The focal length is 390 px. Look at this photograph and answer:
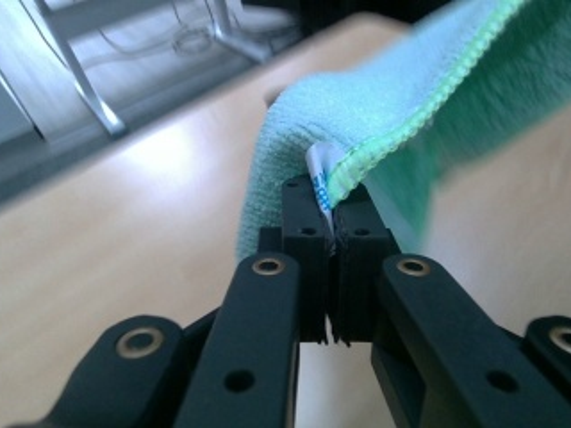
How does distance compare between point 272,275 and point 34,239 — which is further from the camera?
point 34,239

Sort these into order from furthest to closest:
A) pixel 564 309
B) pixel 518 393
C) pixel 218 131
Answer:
pixel 218 131 → pixel 564 309 → pixel 518 393

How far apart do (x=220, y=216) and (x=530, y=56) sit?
279 mm

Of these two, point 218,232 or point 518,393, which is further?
point 218,232

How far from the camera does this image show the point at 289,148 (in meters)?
0.105

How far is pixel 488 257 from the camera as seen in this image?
1.025 feet

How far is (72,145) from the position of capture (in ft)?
4.968

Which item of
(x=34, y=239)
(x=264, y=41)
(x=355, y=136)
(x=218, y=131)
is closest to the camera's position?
(x=355, y=136)

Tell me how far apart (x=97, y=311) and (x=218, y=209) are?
13.7 cm

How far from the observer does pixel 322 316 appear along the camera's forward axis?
0.085 meters

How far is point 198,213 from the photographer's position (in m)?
0.379

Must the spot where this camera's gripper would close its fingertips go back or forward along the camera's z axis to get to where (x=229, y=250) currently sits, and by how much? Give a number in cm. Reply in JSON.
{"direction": "forward", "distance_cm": 23.8}

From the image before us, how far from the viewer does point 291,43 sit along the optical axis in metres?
1.837

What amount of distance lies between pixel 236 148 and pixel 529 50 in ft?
1.058

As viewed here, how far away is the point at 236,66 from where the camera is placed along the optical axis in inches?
74.00

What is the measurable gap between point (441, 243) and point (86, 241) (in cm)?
32.4

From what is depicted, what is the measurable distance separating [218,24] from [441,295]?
221.1 centimetres

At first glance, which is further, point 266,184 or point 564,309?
point 564,309

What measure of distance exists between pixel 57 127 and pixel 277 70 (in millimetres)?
1413

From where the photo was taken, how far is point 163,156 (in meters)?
0.446

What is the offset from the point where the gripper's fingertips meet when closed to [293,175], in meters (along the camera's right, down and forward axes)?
(-0.005, -0.006, 0.004)

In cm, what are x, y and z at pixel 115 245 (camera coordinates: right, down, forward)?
(-15.9, 2.9, 36.3)

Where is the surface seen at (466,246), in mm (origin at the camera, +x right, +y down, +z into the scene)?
(152, 28, 321)

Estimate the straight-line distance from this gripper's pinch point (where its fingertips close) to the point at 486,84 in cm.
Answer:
11.6

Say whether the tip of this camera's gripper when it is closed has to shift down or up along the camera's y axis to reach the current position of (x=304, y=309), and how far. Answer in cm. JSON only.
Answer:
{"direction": "down", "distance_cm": 2.5}

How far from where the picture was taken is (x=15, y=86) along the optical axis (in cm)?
188.9

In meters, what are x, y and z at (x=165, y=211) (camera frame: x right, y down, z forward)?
(-0.119, -0.003, 0.386)
